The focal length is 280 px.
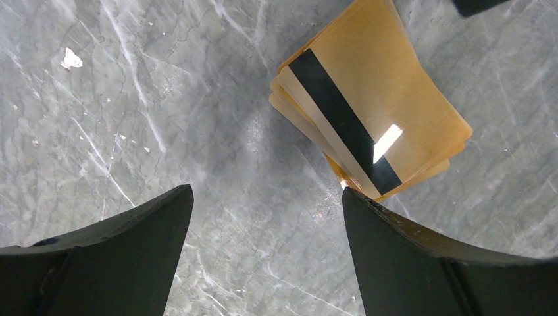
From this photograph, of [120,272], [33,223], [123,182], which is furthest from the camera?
[33,223]

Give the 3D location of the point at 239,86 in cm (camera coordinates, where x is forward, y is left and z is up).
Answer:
(15.1, 2.0, 3.9)

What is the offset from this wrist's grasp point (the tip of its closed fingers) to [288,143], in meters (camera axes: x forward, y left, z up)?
(0.012, -0.012, 0.026)

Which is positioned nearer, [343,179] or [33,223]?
[343,179]

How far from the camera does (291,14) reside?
5.33 inches

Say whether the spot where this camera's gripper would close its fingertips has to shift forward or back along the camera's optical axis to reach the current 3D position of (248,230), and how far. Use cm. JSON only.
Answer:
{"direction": "forward", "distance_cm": 3.8}

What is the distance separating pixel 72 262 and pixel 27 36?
15.6cm

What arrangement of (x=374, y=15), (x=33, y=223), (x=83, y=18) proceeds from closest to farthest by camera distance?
1. (x=374, y=15)
2. (x=83, y=18)
3. (x=33, y=223)

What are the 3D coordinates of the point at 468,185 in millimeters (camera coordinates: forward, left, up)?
(160, -108, -14)

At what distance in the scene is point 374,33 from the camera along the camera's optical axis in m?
0.126

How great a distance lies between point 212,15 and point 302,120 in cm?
6.9

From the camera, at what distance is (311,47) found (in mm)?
131

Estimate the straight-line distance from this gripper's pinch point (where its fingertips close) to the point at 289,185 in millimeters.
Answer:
26

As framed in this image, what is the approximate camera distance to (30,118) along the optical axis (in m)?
0.172

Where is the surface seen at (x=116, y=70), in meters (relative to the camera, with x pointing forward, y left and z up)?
(0.155, 0.089, 0.049)

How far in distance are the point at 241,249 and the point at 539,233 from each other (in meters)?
0.183

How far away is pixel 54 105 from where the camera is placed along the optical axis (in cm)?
16.7

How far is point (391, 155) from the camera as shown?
0.479 feet

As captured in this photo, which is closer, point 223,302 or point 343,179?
point 343,179

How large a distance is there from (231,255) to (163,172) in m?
0.073

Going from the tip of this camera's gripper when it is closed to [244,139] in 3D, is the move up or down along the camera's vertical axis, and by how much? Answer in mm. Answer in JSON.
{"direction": "up", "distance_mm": 29}

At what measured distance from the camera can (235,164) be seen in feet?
0.557

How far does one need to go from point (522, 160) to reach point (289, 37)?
0.461ft

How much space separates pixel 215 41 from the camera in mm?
144

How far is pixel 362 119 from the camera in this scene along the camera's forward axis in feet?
0.462

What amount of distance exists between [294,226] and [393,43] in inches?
4.65

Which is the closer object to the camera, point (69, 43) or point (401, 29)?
point (401, 29)
